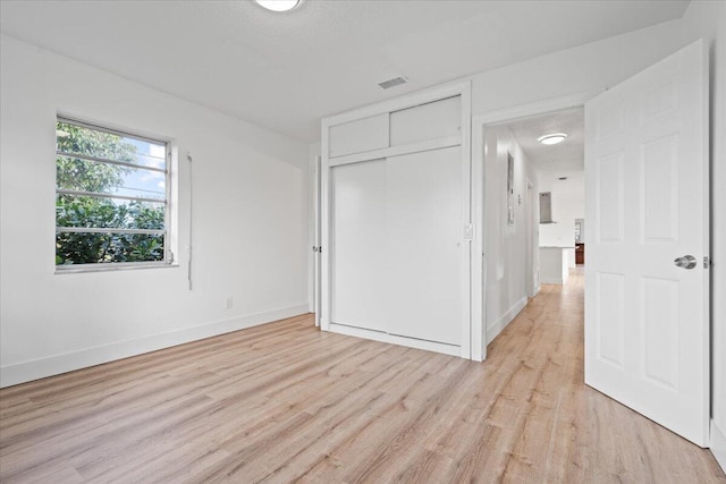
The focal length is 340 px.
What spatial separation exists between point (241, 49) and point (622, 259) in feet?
10.5

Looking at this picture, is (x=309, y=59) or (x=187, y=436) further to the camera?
(x=309, y=59)

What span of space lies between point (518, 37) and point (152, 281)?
391 centimetres

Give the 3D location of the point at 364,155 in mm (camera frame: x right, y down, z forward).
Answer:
(19, -973, 3826)

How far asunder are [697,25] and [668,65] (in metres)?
0.39

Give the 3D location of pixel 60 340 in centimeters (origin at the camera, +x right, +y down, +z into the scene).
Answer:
(-248, 81, 279)

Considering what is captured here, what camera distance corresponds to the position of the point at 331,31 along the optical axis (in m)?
2.49

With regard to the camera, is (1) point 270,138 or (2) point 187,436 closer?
(2) point 187,436

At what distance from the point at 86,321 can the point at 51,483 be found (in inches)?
70.8

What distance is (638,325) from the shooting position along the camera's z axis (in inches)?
83.1

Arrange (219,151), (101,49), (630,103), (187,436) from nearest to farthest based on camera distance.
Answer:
(187,436)
(630,103)
(101,49)
(219,151)

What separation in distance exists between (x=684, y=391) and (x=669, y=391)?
0.29ft

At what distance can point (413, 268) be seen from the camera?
3488mm

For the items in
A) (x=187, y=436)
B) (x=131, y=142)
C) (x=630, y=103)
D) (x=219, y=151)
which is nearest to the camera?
(x=187, y=436)

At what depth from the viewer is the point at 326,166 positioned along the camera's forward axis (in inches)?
163

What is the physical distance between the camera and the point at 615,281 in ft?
7.51

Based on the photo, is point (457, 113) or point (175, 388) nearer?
point (175, 388)

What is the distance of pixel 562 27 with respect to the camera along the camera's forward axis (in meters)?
2.43

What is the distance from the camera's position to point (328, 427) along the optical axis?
1943 mm

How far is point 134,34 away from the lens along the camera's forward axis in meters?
2.53

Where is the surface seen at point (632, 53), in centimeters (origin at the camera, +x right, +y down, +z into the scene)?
(195, -136, 245)

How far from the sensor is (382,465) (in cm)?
162

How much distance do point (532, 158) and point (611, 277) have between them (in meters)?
4.33
